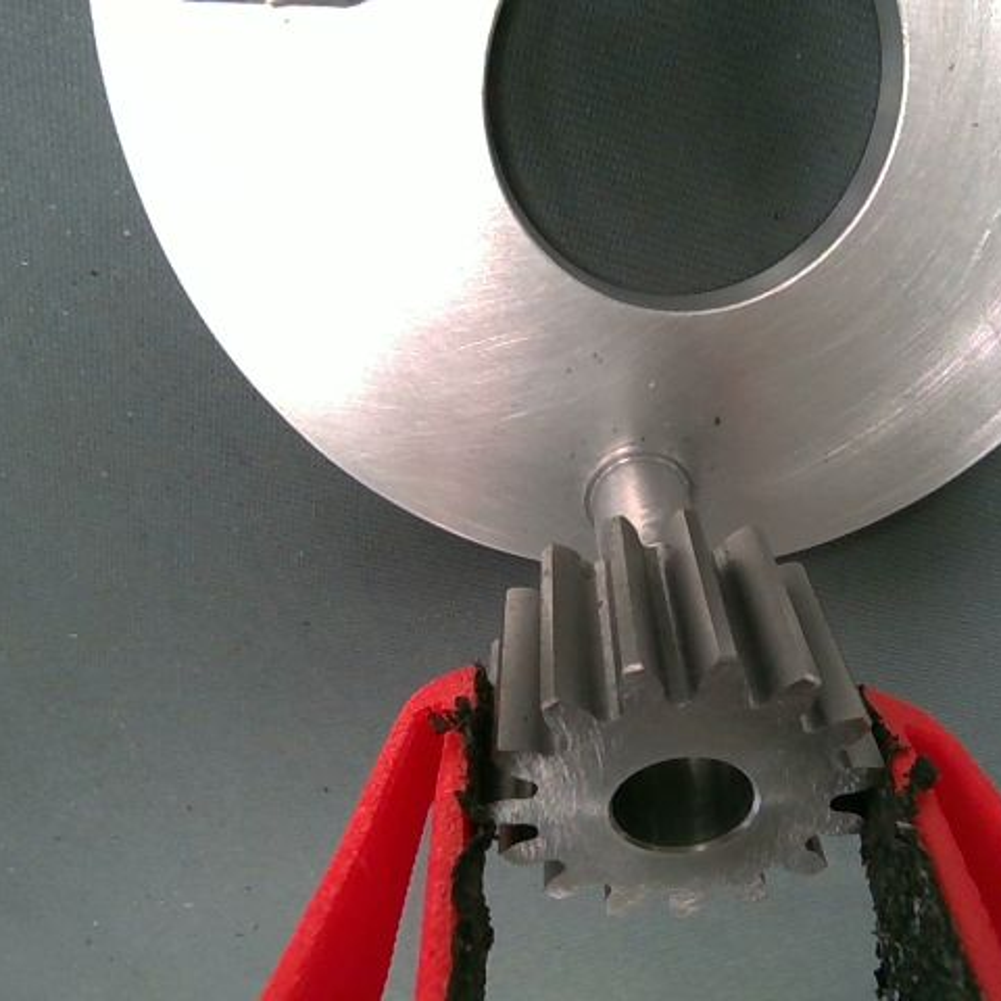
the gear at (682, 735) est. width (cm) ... 3.6
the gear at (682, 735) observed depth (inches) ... 3.1
